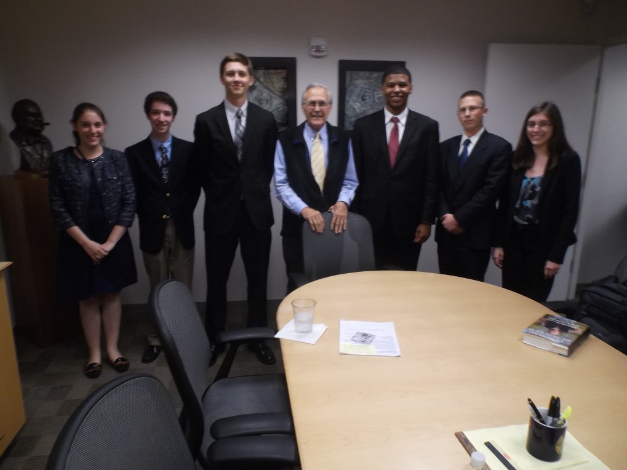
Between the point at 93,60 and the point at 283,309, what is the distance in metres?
2.74

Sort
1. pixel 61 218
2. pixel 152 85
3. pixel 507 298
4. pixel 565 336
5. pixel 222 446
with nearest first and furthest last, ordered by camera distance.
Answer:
pixel 222 446 < pixel 565 336 < pixel 507 298 < pixel 61 218 < pixel 152 85

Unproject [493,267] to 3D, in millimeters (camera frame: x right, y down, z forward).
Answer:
(1674, 300, 3751)

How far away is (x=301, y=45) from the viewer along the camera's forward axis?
3328 mm

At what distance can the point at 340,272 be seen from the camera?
93.5 inches

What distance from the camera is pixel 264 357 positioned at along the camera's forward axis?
8.71 feet

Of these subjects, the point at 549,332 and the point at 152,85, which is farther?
the point at 152,85

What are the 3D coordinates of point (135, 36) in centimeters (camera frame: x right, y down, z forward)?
(-140, -155, 317)

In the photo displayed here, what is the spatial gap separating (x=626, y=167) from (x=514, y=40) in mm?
1614

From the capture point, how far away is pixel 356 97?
3.44 metres

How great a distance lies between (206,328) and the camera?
275cm

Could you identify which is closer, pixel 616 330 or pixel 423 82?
pixel 616 330

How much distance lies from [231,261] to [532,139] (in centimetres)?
201

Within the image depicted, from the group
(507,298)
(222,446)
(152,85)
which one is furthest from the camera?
(152,85)

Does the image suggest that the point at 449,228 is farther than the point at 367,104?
No

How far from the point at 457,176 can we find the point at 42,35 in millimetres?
3223

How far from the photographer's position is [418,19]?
3.42 meters

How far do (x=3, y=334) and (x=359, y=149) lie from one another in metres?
2.18

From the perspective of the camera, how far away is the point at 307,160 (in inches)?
99.1

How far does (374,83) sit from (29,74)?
8.91ft

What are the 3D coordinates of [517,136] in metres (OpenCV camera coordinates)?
(1.79, -0.86, 3.56)

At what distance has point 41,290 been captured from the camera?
2.74 meters

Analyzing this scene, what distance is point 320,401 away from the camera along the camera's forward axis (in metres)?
1.09
